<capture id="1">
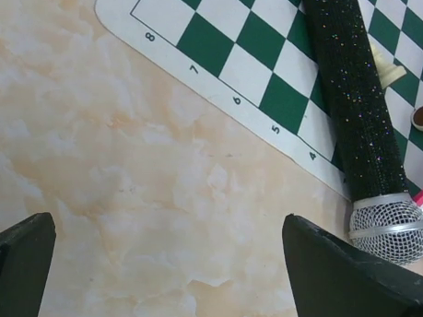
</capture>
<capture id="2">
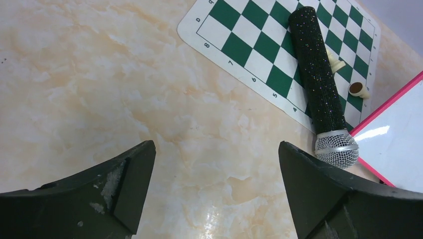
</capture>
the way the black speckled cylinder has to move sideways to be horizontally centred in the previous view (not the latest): left.
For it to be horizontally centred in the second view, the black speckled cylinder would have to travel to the left.
